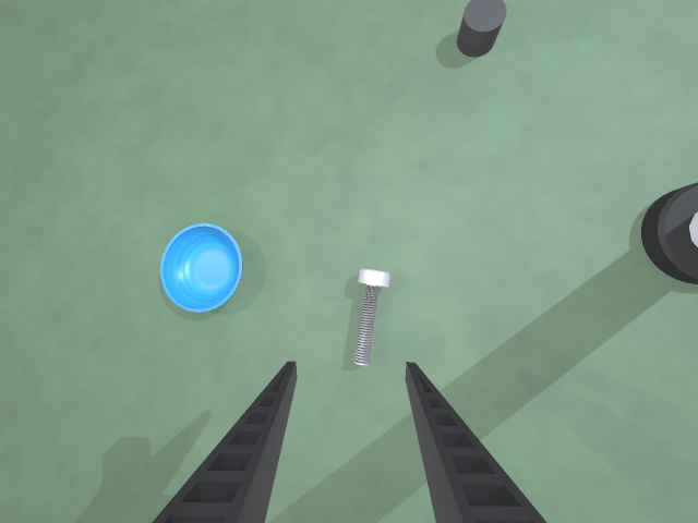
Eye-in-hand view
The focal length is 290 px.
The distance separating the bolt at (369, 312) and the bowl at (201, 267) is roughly one hundred ninety-five millimetres.
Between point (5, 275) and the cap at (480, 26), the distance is six hundred fifteen millimetres.
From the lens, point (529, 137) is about two hundred ninety-one millimetres away.
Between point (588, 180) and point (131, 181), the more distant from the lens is point (131, 181).
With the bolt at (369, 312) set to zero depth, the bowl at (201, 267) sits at forty-nine millimetres.
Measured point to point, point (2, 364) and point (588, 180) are six hundred eighty-eight millimetres apart.
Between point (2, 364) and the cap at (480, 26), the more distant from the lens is point (2, 364).
